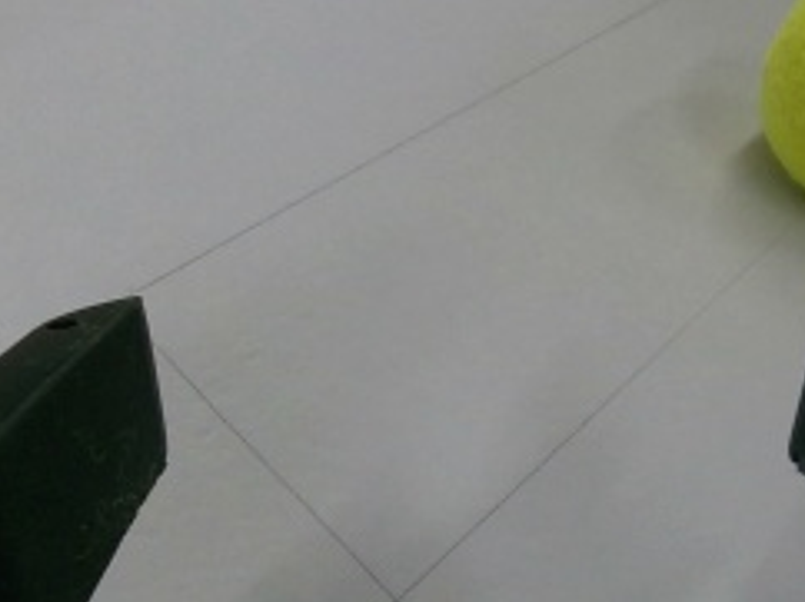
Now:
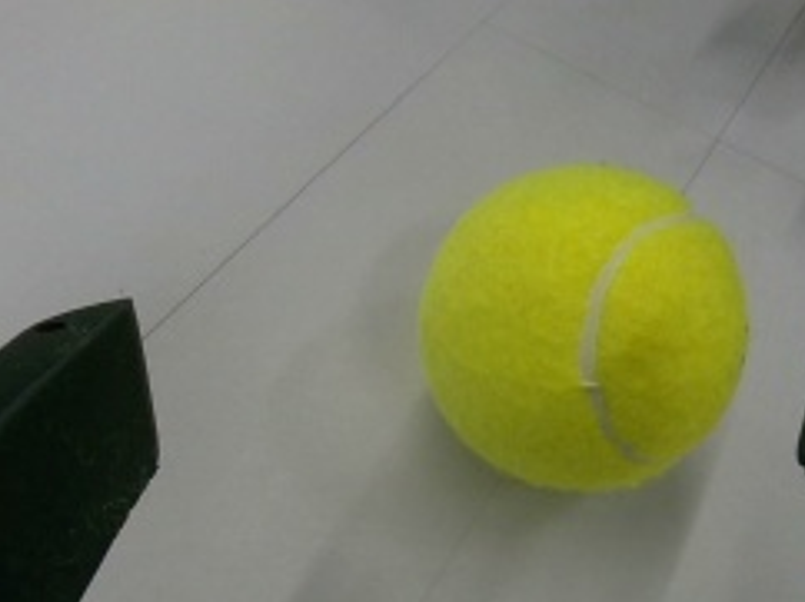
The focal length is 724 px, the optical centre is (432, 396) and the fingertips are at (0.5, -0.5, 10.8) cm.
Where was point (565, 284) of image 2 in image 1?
out of view
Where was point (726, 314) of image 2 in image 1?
out of view
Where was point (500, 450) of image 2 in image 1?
out of view
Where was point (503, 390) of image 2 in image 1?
out of view
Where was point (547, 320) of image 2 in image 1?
out of view
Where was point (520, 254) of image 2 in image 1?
out of view
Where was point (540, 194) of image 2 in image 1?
out of view
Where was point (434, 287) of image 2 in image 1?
[801, 10]
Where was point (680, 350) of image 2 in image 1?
out of view
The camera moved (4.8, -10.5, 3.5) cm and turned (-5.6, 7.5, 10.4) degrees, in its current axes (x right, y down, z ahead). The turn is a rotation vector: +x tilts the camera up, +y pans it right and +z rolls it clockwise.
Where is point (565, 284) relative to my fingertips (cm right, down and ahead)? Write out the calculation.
Match in image 1: out of view, so can't triangulate
Estimated depth ~ 12.3 cm
Right of the camera = (x - centre x) * depth / focal length = (565 - 432) * 12.3 / 724 = 2.3 cm
Down from the camera = (y - centre y) * depth / focal length = (284 - 396) * 12.3 / 724 = -1.9 cm
Offset = (right, down, depth) - fingertips = (2.3, -1.9, 12.3) - (0.5, -0.5, 10.8) = (1.8, -1.4, 1.5) cm
If I closed now, would that point be between the fingertips? no
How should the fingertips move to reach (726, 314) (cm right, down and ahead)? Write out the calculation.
Match in image 1: out of view, so can't triangulate
Estimated depth ~ 13.0 cm
Right of the camera = (x - centre x) * depth / focal length = (726 - 432) * 13.0 / 724 = 5.3 cm
Down from the camera = (y - centre y) * depth / focal length = (314 - 396) * 13.0 / 724 = -1.5 cm
Offset = (right, down, depth) - fingertips = (5.3, -1.5, 13.0) - (0.5, -0.5, 10.8) = (4.8, -1.0, 2.2) cm
If I closed now, would that point be between the fingertips? no
